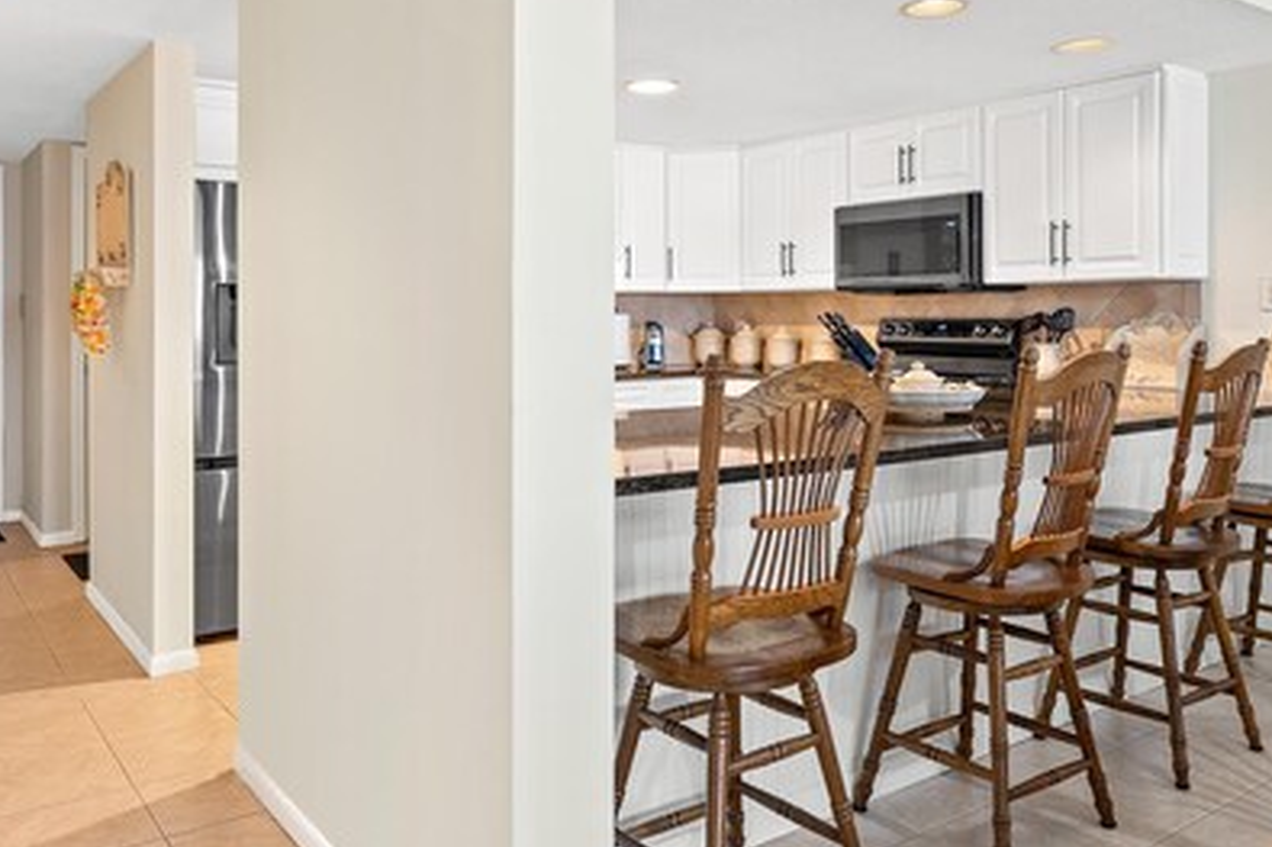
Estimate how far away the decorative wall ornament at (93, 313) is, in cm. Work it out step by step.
Edge pixels: (85, 270), (93, 356)
Real size ≈ 32.8 cm
Size in the image = sqrt((93 - 85)^2 + (356 - 270)^2) = 86 px
Focal length ≈ 1120 px
Distance = focal length * real size / size in the image = 1120 * 32.8 / 86 = 427.2 cm
